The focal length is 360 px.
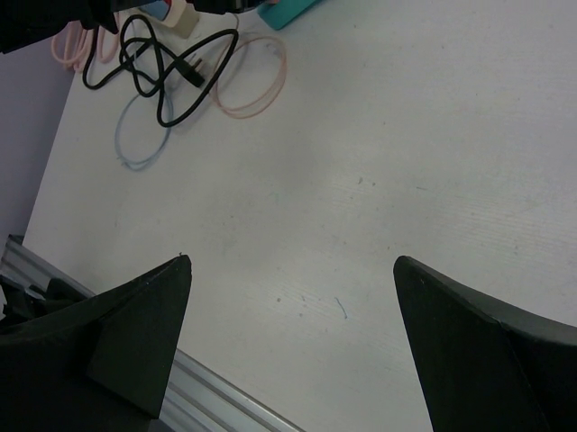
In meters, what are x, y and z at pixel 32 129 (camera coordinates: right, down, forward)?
(-0.512, -0.180, 0.682)

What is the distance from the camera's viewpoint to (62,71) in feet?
2.28

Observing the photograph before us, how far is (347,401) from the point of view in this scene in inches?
13.76

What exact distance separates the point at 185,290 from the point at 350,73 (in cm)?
34.0

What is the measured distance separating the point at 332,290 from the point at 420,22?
29.6cm

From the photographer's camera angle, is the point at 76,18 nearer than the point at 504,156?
Yes

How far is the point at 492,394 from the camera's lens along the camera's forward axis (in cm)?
7.6

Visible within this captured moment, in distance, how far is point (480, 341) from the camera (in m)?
0.08

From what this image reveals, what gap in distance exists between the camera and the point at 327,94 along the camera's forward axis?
0.41 meters

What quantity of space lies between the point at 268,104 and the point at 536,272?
1.118ft

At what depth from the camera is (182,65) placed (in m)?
0.49

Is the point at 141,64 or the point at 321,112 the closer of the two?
the point at 321,112

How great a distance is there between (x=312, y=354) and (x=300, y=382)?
3.4cm

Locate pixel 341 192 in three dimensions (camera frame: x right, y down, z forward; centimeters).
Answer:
(4.9, -3.2, 38.4)

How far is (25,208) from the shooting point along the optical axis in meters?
0.71

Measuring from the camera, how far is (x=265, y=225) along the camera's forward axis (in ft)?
1.39

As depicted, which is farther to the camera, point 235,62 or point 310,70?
point 235,62

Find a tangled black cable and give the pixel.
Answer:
[167,63]
